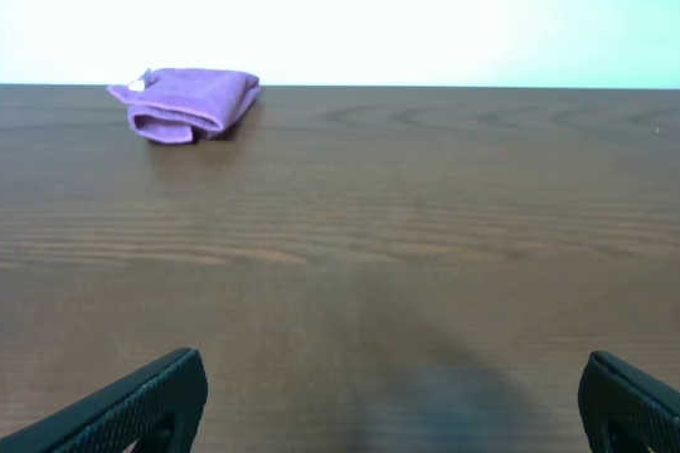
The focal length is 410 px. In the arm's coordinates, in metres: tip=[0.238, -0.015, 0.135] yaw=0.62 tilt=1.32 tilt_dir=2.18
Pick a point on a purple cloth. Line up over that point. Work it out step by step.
Purple cloth: at (192, 100)
Where the gripper would land: below the picture
Offset right in the picture ≈ -0.211 m
Offset up in the picture ≈ 0.374 m
Picture right, in the arm's axes = (cos(yaw), sin(yaw)) = (cos(0.62), sin(0.62)) = (0.814, 0.581)
Picture up, in the arm's axes = (-sin(yaw), cos(yaw)) = (-0.581, 0.814)
Move = offset right · picture right + offset up · picture up = -0.211 · (0.814, 0.581) + 0.374 · (-0.581, 0.814) = (-0.389, 0.182) m
New position = tip + move = (0.238, -0.015) + (-0.389, 0.182) = (-0.151, 0.167) m
Length of the move = √((-0.389)² + 0.182²) = 0.429 m
Lined up already (within 0.02 m)? 0.429 ≥ 0.02, so no
